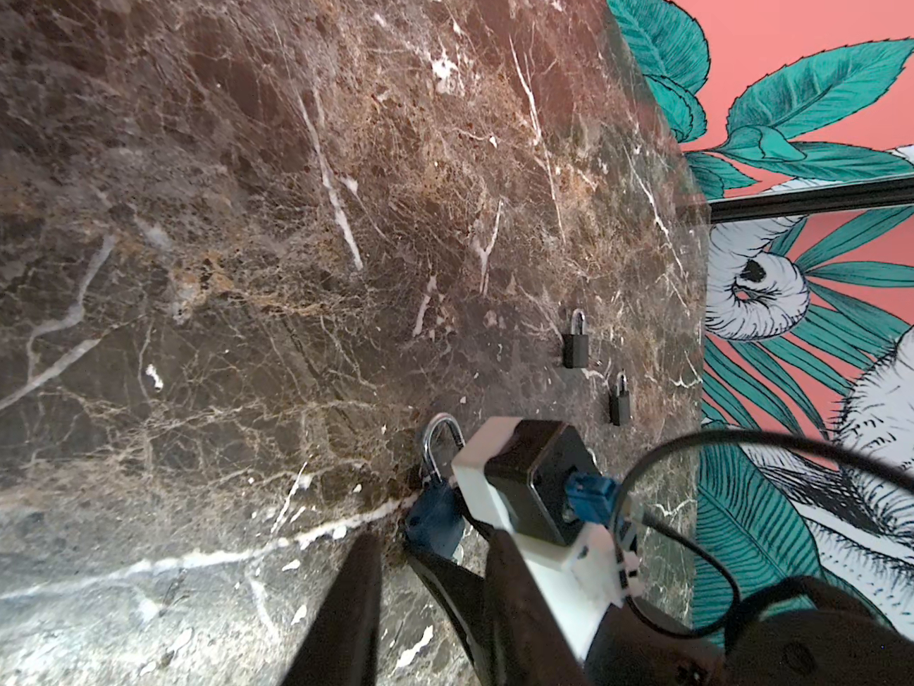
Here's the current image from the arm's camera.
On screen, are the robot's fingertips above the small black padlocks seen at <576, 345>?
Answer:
no
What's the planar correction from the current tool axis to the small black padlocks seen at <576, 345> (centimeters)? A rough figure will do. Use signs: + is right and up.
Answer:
[14, -15]
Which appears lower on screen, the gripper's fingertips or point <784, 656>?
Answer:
point <784, 656>
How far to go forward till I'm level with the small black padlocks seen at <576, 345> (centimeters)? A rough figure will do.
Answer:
29
